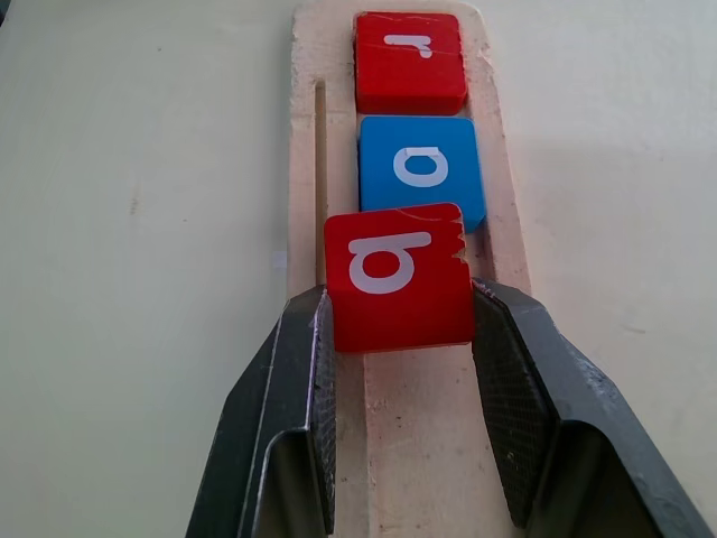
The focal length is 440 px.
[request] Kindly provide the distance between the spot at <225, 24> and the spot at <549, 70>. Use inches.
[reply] 4.1in
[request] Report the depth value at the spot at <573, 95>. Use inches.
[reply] 5.4in
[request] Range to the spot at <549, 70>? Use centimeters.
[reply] 13.9cm
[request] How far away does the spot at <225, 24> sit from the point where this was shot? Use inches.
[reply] 5.6in
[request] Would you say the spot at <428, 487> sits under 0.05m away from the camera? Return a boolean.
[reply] false
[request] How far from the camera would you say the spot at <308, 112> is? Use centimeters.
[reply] 12.5cm
